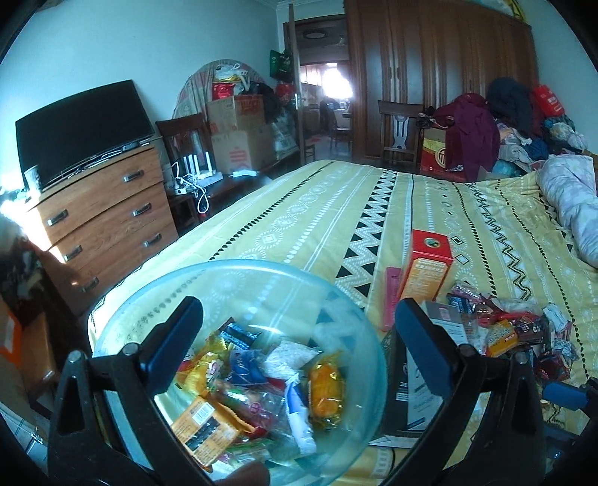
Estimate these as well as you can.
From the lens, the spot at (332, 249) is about 23.1 inches away.
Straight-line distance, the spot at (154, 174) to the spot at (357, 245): 39.7 inches.
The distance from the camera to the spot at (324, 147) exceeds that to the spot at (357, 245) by 124.9 inches.
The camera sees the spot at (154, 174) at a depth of 38.0 inches.
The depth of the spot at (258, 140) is 62.4 inches.
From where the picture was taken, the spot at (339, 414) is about 7.9 inches away.
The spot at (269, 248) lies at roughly 23.3 inches from the camera.
